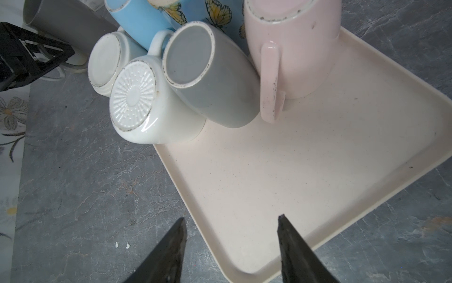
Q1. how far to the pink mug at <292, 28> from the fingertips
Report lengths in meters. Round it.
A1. 0.12 meters

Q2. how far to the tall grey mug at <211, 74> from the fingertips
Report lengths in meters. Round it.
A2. 0.10 meters

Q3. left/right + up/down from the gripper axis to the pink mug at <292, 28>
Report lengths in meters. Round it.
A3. 0.04 meters right, 0.10 meters up

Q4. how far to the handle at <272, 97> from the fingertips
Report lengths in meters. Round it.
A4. 0.10 meters

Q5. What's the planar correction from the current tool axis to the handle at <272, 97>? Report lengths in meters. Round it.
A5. 0.04 meters right, 0.05 meters up

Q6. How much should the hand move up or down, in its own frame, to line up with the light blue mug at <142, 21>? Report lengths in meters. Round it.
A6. 0.12 meters up

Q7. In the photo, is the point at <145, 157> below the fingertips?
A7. no

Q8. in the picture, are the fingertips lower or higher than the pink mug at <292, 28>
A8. lower

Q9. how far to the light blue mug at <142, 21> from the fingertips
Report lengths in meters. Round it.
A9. 0.21 meters

